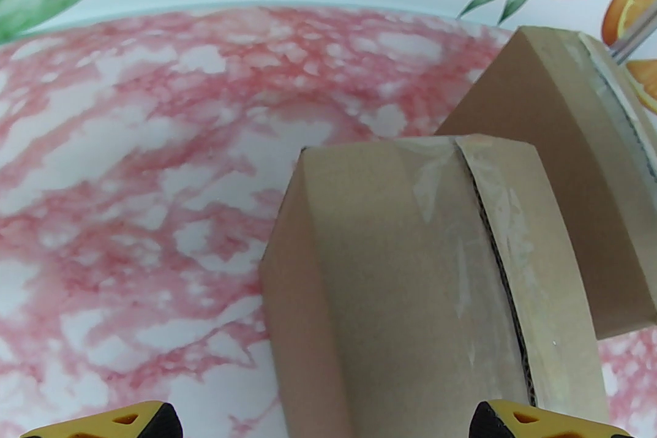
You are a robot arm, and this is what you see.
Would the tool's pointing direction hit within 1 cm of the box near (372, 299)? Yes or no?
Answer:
No
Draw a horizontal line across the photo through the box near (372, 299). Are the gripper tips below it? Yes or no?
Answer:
Yes.
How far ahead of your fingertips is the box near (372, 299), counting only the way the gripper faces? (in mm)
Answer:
56 mm forward.
